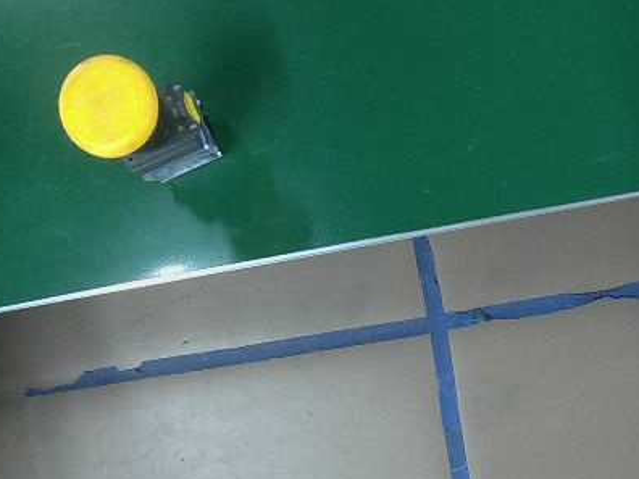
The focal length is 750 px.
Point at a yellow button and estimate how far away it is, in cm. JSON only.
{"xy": [110, 97], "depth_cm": 28.9}
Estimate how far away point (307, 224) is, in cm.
35.1
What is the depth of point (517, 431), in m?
0.430
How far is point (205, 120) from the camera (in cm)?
34.6
